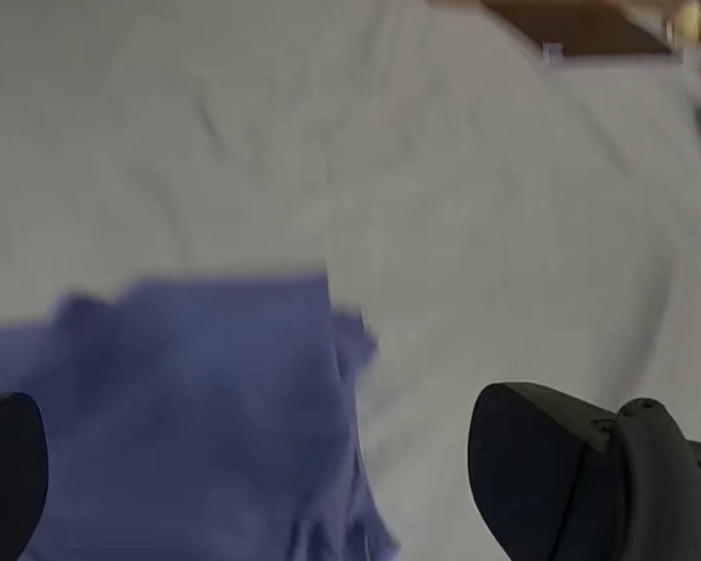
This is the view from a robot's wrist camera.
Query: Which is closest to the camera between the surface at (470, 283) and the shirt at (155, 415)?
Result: shirt at (155, 415)
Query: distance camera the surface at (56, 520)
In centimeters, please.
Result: 19.4
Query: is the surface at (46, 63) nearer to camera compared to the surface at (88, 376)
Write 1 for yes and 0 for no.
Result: 0
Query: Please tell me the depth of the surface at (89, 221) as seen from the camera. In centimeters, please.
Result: 30.1
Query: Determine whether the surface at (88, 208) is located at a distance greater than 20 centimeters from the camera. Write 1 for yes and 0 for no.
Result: 1
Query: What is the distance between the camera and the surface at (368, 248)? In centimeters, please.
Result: 31.4
